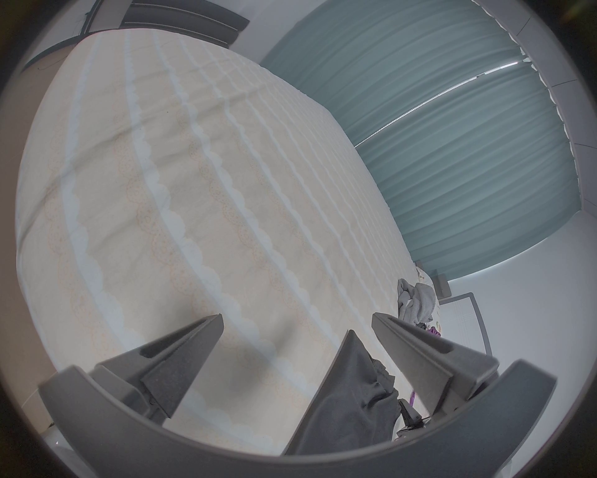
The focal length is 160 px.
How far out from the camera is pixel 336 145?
626 mm

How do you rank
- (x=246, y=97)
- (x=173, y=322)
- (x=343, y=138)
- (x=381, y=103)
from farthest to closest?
(x=381, y=103) → (x=343, y=138) → (x=246, y=97) → (x=173, y=322)

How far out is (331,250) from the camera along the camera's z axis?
0.275 meters

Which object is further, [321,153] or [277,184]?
[321,153]

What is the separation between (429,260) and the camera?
137.0 centimetres

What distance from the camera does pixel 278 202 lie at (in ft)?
0.729

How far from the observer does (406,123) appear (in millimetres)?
996

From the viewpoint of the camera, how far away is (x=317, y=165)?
0.373m

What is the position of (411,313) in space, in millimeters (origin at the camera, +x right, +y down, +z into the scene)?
(350, 228, 401)

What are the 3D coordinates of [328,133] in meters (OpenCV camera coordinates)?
(0.141, -0.467, 0.628)

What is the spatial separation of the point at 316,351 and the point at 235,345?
0.346 ft

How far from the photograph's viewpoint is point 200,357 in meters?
0.064

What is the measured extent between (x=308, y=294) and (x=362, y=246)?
0.801 feet

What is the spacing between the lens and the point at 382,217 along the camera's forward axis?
737mm

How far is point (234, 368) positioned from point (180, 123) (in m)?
0.266

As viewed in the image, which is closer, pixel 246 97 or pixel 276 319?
pixel 276 319

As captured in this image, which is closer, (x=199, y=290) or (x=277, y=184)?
(x=199, y=290)

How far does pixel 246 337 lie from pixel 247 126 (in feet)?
0.984

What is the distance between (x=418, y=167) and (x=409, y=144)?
21.4cm

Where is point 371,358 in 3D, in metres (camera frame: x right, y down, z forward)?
(0.137, 0.218, 0.237)

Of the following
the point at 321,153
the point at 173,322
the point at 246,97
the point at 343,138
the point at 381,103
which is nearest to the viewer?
the point at 173,322

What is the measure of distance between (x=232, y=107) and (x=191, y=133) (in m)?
0.125

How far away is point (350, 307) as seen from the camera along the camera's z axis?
25.5cm
